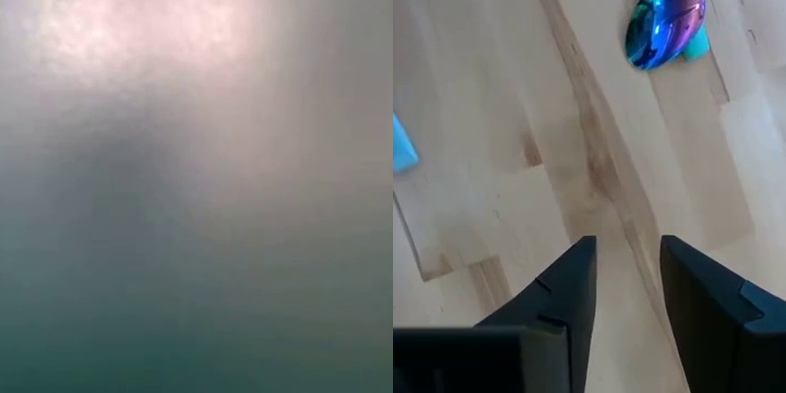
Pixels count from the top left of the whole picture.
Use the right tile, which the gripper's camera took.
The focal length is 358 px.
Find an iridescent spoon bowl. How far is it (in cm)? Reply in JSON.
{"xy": [662, 30], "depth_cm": 23.6}
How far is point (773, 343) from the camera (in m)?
0.052
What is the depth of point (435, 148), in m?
0.207
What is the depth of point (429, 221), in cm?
20.4
